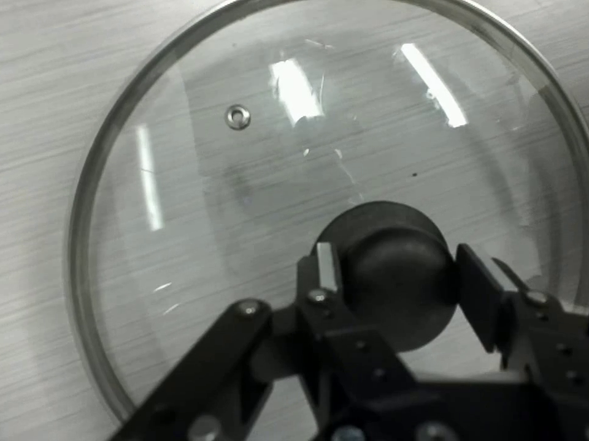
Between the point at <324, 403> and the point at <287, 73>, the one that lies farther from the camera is the point at <287, 73>.
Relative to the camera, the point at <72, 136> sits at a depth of twenty-one centimetres.
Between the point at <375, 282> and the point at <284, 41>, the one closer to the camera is the point at <375, 282>.
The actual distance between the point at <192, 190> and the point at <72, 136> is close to six centimetres.
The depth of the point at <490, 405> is nine centimetres.
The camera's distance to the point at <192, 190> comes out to twenty-two centimetres.
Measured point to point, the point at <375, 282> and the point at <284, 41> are thirteen centimetres apart.
